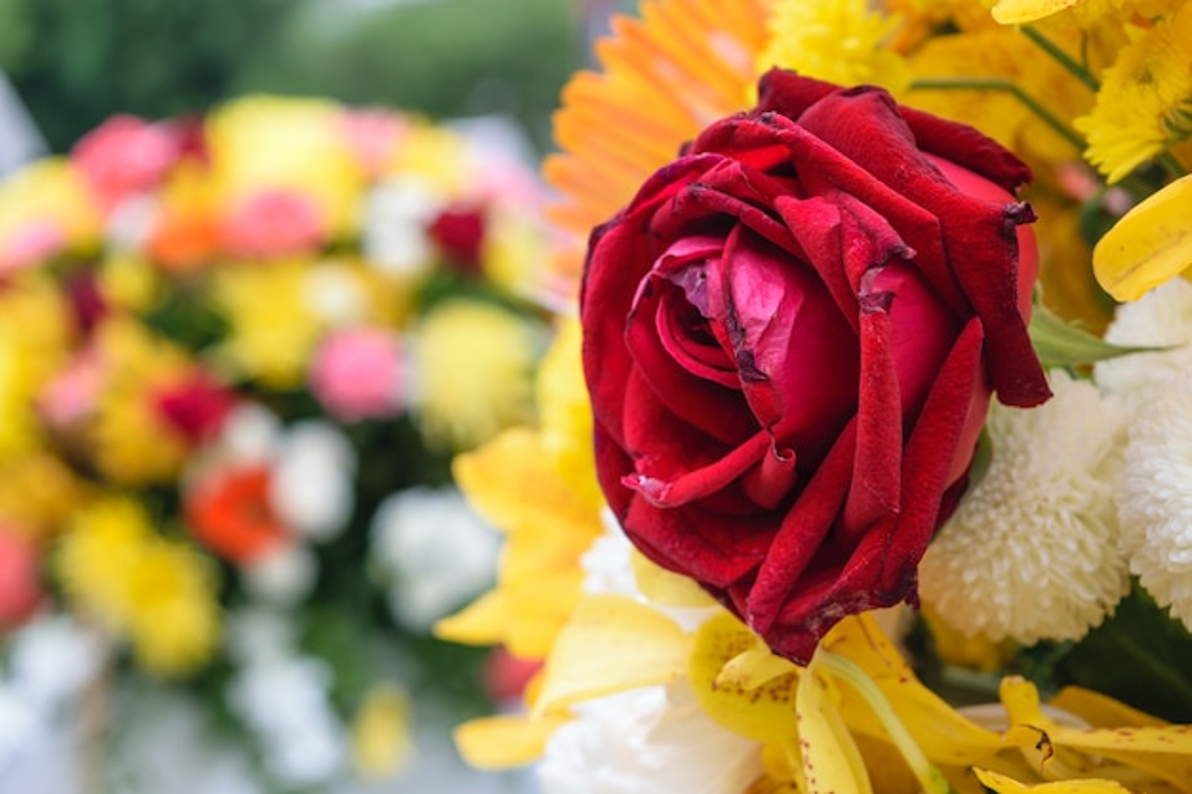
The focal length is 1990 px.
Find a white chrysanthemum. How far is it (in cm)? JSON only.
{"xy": [1036, 524], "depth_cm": 28.3}
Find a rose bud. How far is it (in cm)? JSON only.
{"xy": [810, 351], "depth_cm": 25.7}
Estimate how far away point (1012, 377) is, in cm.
25.7
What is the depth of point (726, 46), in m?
0.341
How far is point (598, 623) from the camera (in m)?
0.312
